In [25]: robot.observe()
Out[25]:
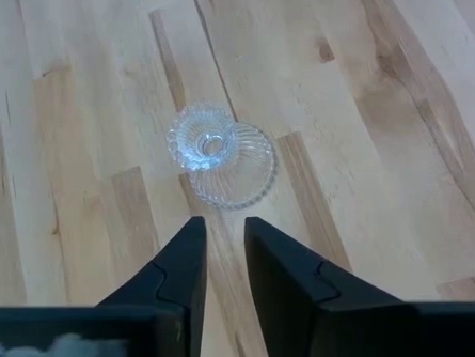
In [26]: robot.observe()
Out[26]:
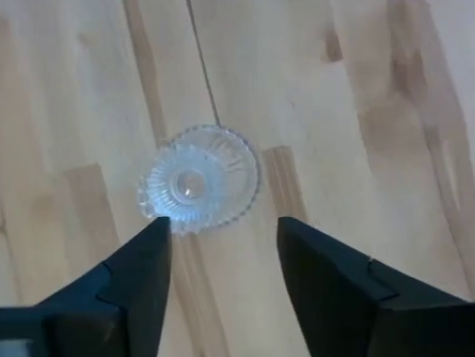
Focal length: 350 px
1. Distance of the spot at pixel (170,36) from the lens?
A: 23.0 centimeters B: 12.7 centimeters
A
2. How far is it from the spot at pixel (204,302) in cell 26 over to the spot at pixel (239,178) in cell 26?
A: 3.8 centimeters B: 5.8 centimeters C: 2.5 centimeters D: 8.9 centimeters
D
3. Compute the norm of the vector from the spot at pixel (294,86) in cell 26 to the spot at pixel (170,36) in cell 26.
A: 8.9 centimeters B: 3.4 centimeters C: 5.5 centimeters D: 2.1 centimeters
A
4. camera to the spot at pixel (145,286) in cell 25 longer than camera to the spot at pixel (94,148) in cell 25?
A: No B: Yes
A
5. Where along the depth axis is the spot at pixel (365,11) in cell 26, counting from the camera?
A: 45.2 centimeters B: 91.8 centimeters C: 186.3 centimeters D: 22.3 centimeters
D
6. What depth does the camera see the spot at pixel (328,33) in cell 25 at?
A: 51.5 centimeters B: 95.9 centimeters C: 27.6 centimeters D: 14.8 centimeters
C
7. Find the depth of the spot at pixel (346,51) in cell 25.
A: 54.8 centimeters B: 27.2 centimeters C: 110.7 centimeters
B
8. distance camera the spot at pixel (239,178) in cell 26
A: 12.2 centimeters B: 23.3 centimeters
B
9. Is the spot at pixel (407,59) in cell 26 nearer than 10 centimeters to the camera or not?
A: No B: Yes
A
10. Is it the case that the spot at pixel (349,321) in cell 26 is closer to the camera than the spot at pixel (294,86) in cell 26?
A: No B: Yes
B
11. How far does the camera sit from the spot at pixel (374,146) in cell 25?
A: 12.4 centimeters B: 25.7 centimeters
B
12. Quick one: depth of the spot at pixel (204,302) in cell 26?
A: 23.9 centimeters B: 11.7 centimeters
A
